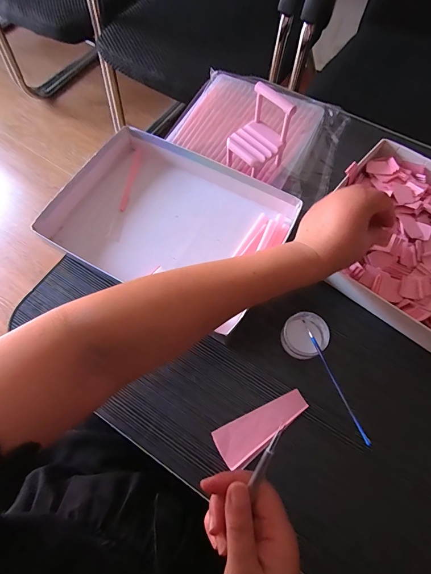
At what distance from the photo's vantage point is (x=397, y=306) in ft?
1.253

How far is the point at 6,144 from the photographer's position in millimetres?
1346

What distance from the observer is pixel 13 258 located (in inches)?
44.16

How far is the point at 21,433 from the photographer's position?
186 mm

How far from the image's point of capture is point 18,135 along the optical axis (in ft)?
4.360

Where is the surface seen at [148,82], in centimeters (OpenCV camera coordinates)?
(-15.9, -48.3, 74.5)

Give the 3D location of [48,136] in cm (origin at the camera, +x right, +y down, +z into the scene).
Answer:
(-71.0, -63.8, 134.2)

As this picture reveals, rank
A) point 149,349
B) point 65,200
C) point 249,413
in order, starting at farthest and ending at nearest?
point 65,200 → point 249,413 → point 149,349

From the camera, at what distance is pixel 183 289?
0.840 feet

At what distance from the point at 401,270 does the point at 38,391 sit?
1.335 feet

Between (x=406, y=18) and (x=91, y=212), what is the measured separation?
816 mm

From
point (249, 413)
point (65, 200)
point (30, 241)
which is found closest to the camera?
point (249, 413)

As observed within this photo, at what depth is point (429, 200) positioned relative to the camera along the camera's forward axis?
41.7cm

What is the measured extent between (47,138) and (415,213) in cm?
144.7

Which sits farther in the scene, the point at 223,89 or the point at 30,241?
the point at 30,241

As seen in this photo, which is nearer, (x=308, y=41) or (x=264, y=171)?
(x=264, y=171)

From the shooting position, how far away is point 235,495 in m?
0.249

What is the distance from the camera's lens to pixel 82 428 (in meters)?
0.386

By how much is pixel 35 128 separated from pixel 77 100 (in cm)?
20.9

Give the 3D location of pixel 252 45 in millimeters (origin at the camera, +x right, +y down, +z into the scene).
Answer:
(112, -726, 952)

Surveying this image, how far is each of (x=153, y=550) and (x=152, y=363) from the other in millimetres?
200

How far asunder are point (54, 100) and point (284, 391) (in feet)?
5.204

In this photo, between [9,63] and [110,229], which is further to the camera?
[9,63]
